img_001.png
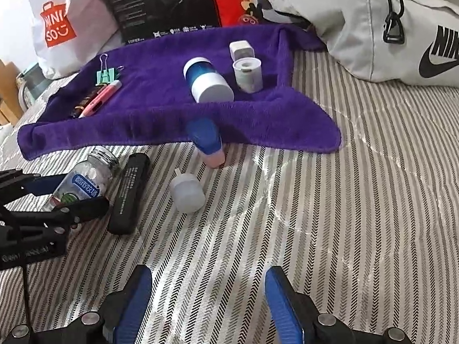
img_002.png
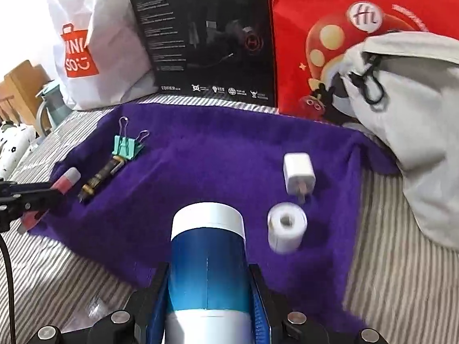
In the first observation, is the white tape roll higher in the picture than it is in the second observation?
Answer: yes
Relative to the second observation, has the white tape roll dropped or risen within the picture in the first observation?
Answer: risen
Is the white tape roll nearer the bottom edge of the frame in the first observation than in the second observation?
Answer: no
